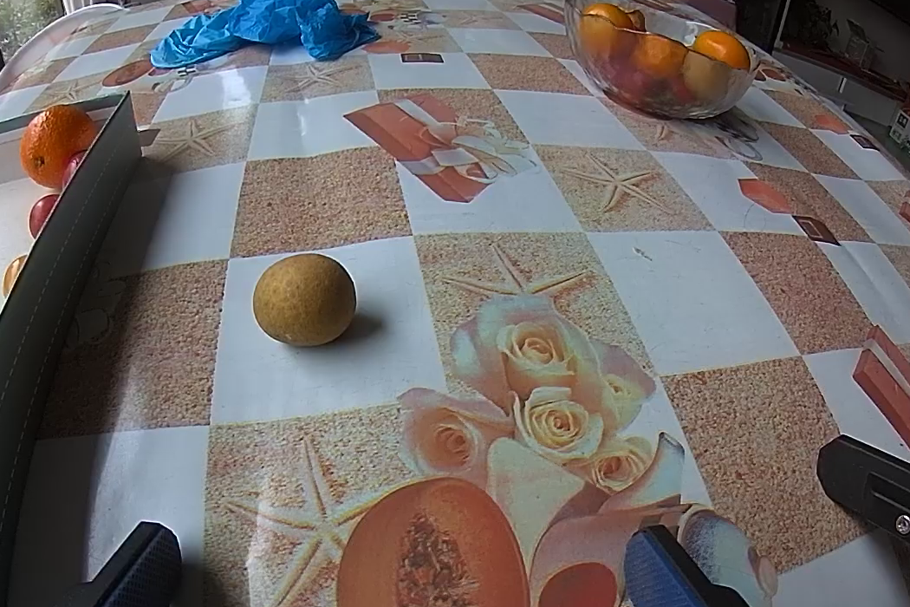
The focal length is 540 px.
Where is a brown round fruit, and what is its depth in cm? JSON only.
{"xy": [305, 299], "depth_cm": 13.3}
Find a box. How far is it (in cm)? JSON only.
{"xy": [39, 336], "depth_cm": 13.1}
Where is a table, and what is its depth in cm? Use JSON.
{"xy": [655, 267], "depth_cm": 17.1}
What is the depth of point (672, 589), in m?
0.084
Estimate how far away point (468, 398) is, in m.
0.136
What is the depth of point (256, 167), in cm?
20.6
